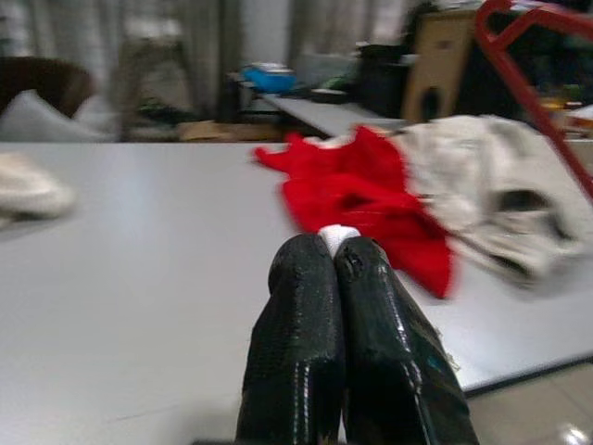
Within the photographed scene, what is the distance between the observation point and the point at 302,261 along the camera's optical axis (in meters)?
0.08

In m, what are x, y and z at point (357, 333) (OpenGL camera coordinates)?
(0.010, -0.018, -0.063)

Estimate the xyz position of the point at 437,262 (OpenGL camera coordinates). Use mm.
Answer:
(148, -43, -406)

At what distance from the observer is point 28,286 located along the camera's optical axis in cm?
34.5

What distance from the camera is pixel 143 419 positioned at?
241 mm

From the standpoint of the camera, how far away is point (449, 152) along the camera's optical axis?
0.59 metres

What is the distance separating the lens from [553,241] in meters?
0.44

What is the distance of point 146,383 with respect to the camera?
0.868 ft

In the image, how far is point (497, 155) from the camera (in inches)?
22.03

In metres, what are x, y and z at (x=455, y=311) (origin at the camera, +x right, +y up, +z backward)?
(0.152, -0.087, -0.371)

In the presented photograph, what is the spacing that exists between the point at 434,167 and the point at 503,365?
340mm

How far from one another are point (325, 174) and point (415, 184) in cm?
13.8

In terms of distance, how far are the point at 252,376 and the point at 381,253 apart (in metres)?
0.04

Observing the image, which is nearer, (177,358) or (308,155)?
(177,358)

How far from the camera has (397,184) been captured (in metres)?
0.55

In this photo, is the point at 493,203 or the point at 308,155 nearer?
the point at 493,203

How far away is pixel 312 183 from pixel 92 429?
41.9 centimetres

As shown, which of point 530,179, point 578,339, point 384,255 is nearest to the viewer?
point 384,255

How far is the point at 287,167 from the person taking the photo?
69.5 cm

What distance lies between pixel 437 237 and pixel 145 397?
32.5 centimetres

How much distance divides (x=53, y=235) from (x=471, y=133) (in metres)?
0.61

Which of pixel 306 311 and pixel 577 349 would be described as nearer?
pixel 306 311

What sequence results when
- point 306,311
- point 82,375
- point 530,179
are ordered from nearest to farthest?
point 306,311
point 82,375
point 530,179
